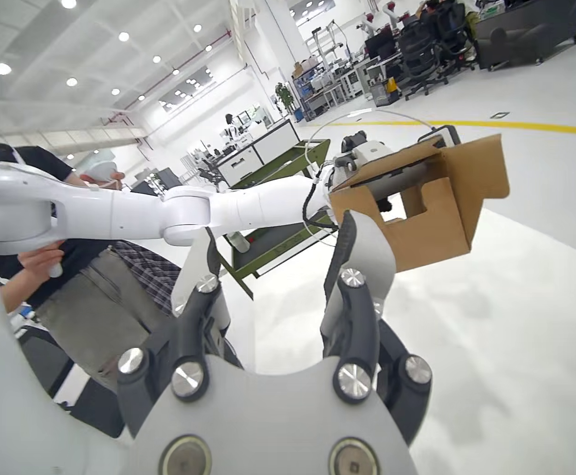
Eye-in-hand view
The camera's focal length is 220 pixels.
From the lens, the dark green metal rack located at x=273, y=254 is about 1.11 m away.
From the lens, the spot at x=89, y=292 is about 0.53 m away.
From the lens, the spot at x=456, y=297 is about 0.37 m away.
